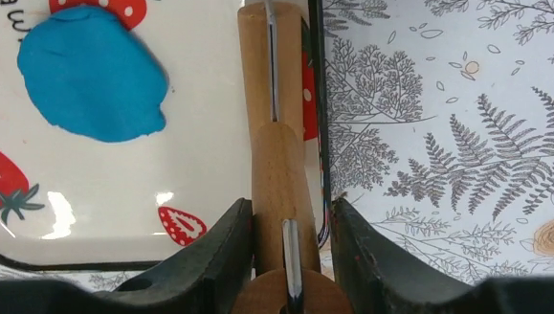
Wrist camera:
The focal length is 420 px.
is the camera less than 0.3 m away from the point at x=275, y=235
(1) No
(2) Yes
=> 2
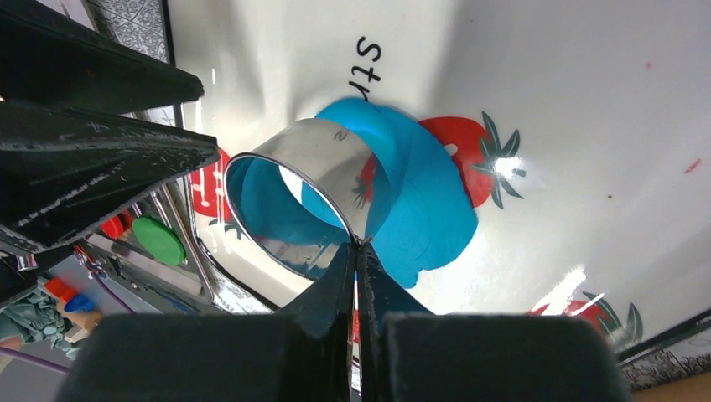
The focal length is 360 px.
is the camera less than 0.2 m away from the point at x=575, y=172
(1) No
(2) Yes
=> 2
